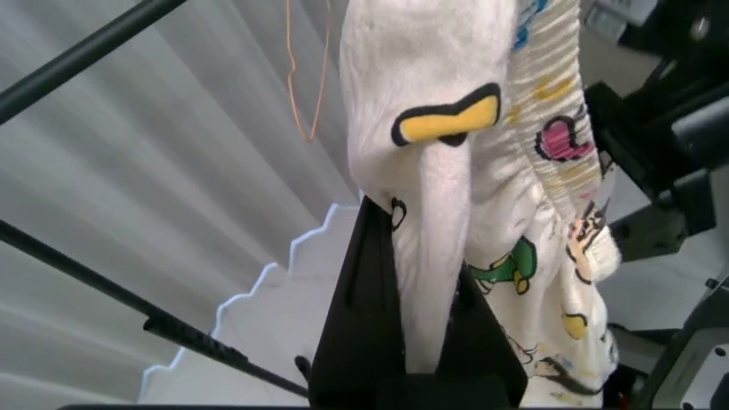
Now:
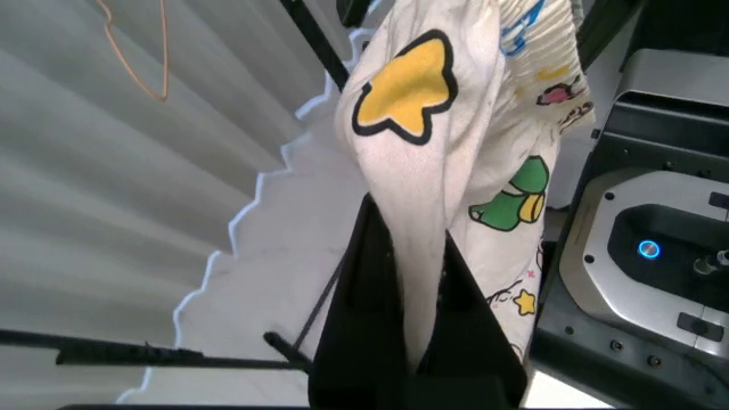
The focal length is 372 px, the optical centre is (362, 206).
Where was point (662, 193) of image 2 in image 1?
out of view
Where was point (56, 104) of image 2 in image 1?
[196, 103]
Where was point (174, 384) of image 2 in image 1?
[199, 374]
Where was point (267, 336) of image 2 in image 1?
[298, 360]
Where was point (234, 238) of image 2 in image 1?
[292, 256]
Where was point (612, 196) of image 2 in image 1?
[722, 353]
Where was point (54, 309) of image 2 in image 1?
[129, 272]
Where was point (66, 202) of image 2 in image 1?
[173, 184]
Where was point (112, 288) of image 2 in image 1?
[178, 268]
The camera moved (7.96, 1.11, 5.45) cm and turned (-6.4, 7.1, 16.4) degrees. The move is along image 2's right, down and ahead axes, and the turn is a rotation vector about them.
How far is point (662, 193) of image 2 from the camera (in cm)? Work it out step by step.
Same point in image 1: out of view, so can't triangulate
Estimated depth ≈ 30.9 cm
